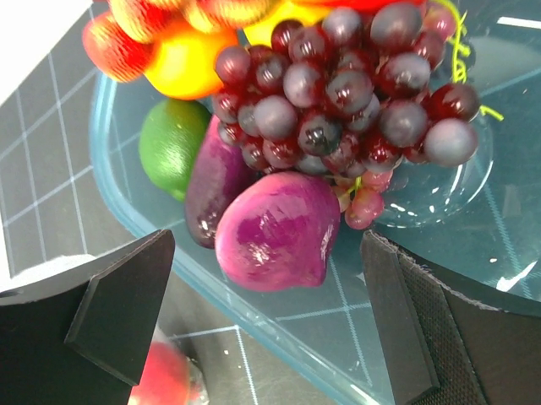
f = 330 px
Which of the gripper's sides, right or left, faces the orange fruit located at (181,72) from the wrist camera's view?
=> left
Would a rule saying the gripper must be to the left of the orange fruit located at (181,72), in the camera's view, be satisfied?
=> no
